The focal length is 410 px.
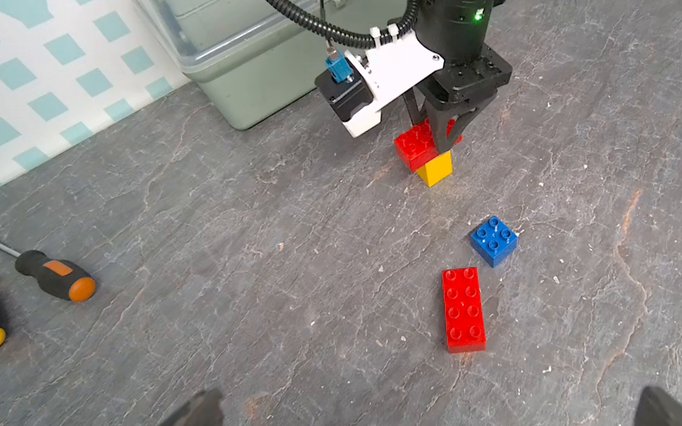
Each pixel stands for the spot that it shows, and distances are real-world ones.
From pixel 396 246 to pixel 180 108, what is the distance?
386mm

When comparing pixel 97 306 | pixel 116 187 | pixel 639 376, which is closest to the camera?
pixel 639 376

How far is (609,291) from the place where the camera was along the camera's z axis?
32.2 cm

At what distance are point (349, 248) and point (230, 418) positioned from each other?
0.541ft

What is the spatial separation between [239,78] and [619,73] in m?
0.452

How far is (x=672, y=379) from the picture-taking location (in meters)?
0.277

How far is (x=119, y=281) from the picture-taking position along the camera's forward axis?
1.605ft

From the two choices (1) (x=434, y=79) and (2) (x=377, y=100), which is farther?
(1) (x=434, y=79)

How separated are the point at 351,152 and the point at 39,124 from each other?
17.07 inches

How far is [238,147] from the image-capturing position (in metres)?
0.548

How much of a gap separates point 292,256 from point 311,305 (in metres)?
0.057

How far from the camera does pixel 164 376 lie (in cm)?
41.5

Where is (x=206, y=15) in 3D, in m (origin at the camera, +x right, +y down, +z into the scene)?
(-0.132, -0.191, 0.445)

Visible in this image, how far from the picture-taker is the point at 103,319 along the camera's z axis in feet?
1.541

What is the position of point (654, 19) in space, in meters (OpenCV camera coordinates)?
(0.414, -0.240, 0.461)

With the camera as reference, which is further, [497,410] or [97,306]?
[97,306]

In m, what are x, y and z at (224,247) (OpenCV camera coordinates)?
(-0.116, 0.032, 0.471)

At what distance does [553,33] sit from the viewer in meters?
0.500

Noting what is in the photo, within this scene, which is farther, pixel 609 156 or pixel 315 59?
pixel 315 59

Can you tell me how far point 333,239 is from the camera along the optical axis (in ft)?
1.428

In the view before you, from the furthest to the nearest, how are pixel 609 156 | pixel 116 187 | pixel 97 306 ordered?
1. pixel 116 187
2. pixel 97 306
3. pixel 609 156

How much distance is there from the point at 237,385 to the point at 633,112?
18.70 inches

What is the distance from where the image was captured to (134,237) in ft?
1.697
